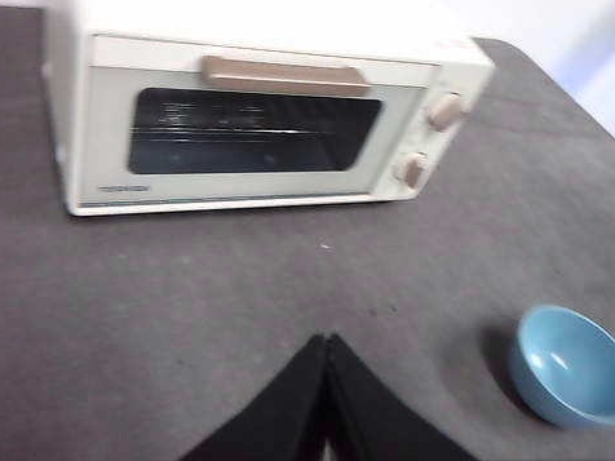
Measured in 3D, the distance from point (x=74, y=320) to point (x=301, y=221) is 24 cm.
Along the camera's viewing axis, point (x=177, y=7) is 42 cm out.
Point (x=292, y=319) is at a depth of 52 cm.
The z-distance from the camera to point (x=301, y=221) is 61 cm.
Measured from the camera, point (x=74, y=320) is 46 cm away.
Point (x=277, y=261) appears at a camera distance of 56 cm.
